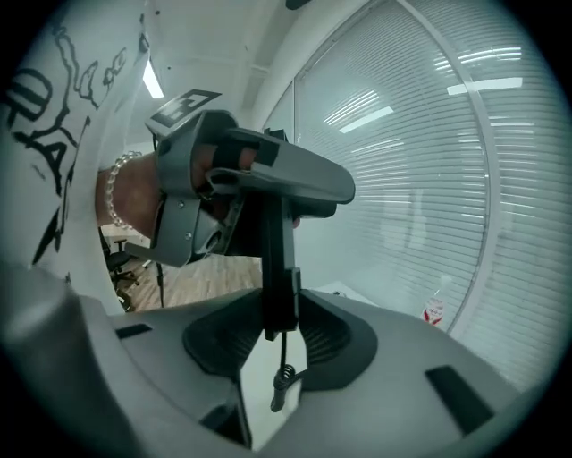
<question>Which one is deeper in the image, the spot at <339, 113> or the spot at <262, 127>?</question>
<answer>spot at <262, 127></answer>
<question>Estimate the camera's range to the spot at <309, 264>. Measure in centimeters. Digits only.</question>
<answer>91.3</answer>
<question>which one closer to camera, the spot at <320, 181> or the spot at <393, 293>?</question>
<answer>spot at <320, 181></answer>
